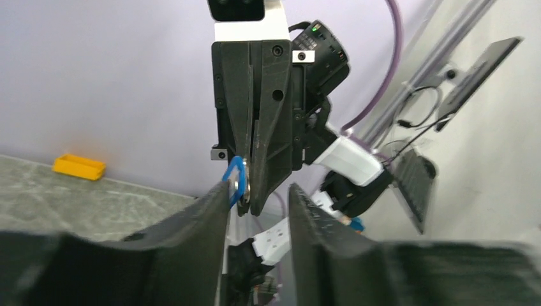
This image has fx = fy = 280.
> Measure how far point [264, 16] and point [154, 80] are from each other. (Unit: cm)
~50.4 cm.
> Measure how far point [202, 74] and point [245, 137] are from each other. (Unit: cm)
~52.0 cm.
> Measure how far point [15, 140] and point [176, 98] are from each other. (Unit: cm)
~41.9 cm.
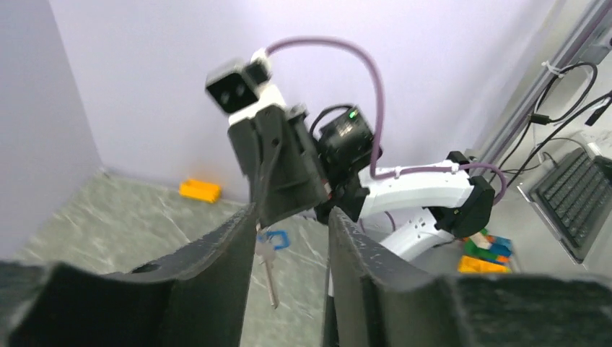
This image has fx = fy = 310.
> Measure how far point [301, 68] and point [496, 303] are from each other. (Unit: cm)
~69.3 cm.
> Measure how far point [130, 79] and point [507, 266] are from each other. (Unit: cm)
~113.4 cm.
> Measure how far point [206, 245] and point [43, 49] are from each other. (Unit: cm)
~82.1 cm.
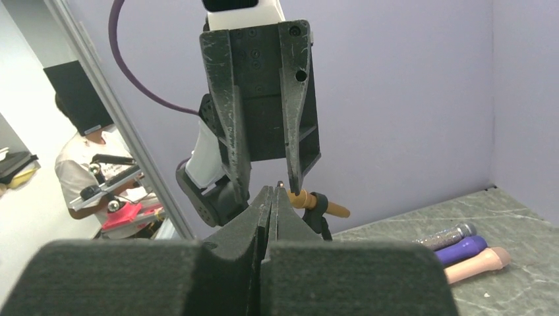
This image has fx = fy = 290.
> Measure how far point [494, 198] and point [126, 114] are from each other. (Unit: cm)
~109.9 cm.
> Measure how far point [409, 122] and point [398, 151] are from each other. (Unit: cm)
~9.4 cm.
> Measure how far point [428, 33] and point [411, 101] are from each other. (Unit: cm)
~18.0 cm.
